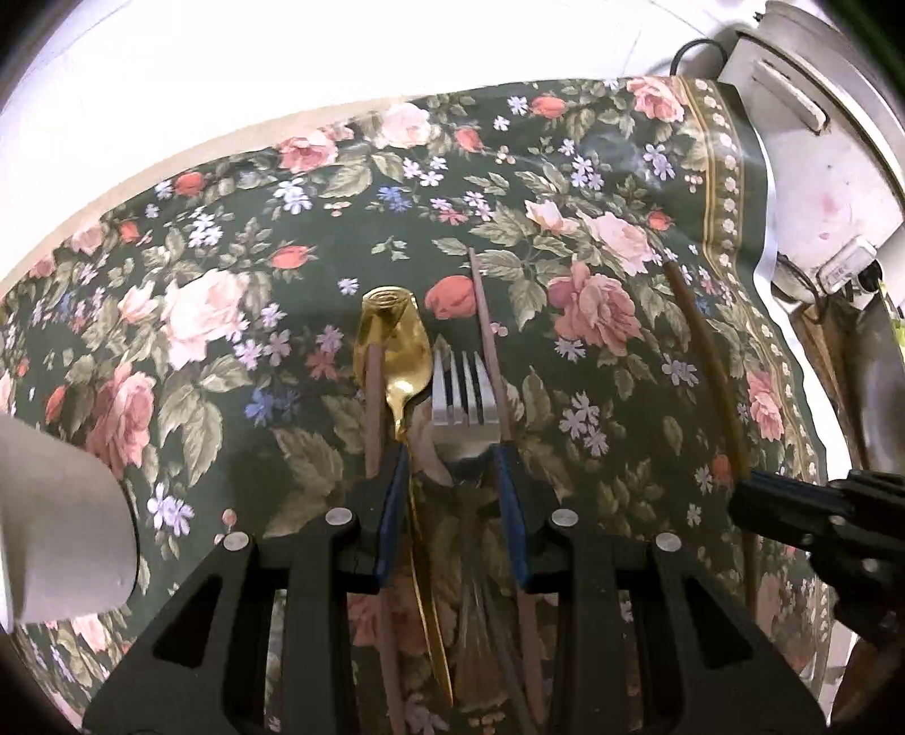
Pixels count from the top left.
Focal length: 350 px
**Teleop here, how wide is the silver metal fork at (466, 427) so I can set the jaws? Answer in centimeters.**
Approximately 2.6 centimeters

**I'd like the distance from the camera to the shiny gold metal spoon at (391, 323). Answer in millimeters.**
Approximately 142 millimeters

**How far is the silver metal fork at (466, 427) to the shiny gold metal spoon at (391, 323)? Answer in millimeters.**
Approximately 53 millimeters

